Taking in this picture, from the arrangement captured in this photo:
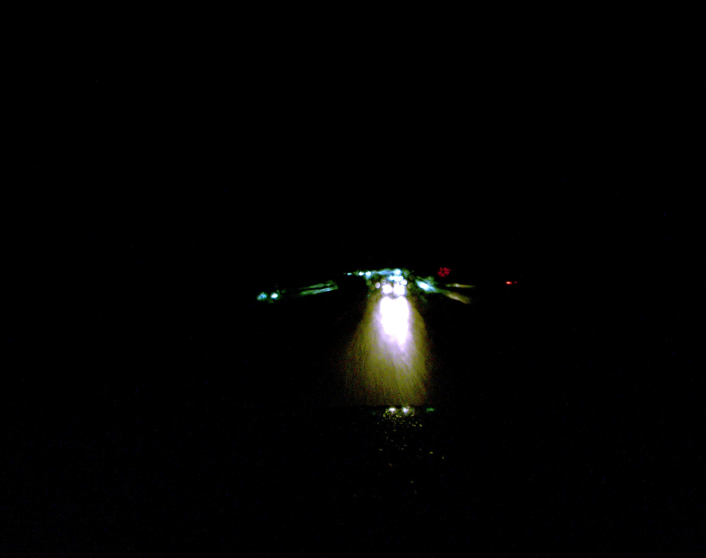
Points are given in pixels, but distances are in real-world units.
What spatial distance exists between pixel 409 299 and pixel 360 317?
794 cm

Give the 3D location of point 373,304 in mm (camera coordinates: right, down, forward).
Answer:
(1207, 1384, 15312)

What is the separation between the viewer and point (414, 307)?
522 inches

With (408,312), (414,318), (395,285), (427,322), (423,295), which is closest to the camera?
(427,322)

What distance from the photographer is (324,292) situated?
24586 mm

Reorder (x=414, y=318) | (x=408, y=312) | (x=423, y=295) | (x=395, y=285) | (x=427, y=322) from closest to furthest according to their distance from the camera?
1. (x=427, y=322)
2. (x=414, y=318)
3. (x=408, y=312)
4. (x=423, y=295)
5. (x=395, y=285)

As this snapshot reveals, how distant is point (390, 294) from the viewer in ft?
73.2

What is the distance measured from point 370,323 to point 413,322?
5.03 ft

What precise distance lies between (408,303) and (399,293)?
23.7ft

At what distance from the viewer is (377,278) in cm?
6037

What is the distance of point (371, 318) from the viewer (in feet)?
34.1

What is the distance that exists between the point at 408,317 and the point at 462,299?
2960mm

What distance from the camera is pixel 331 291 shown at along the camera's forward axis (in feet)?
82.2

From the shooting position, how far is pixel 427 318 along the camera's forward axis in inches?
392

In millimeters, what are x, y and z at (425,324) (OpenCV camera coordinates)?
(2535, 1505, 8836)

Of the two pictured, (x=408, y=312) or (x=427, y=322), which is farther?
(x=408, y=312)

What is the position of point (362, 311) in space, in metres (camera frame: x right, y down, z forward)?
(0.38, 1.48, 12.46)

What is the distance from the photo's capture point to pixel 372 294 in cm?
2325

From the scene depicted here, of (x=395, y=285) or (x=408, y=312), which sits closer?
(x=408, y=312)

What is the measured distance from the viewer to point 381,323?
903 centimetres

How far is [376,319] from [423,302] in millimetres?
6932

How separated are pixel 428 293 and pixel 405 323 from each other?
44.6 feet
